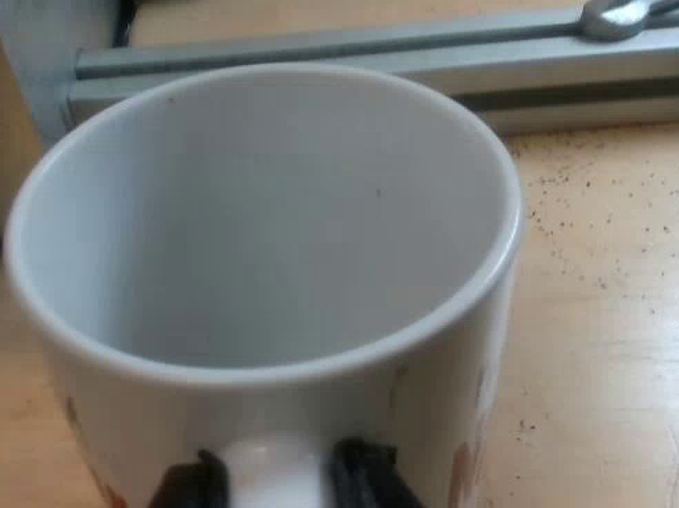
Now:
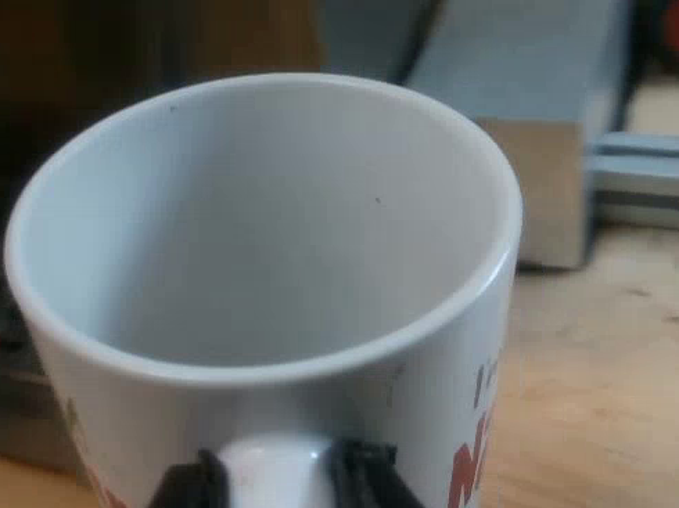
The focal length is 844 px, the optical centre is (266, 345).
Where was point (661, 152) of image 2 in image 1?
[135, 74]
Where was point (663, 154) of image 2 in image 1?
[137, 76]
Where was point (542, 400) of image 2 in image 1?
[38, 408]
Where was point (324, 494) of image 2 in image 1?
moved
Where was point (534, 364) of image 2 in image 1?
[26, 363]
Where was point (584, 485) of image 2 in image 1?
out of view
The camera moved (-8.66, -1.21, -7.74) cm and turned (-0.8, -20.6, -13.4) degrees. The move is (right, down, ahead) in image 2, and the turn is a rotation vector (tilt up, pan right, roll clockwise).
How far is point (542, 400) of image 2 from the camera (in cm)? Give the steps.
Same point in image 1: (38, 408)
Lens distortion: small
Corrected for the turn = (38, 408) rotated by (0.8, 20.6, 13.4) degrees = (338, 376)
Disparity in x = 338 - 542 = -204 px
Pixels from centre = 338 - 266 = 72 px
Depth = (focal length × move right - pixels from centre × move ahead) / disparity = (844 × (-8.66) - 72 × (-7.74)) / (-204) = (-7309.04 - (-557.28)) / (-204) = -6751.76 / (-204) = 33.1 cm
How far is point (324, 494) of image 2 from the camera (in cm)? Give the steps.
Same point in image 1: it moved, so can't triangulate
Depth ≈ 10.6 cm
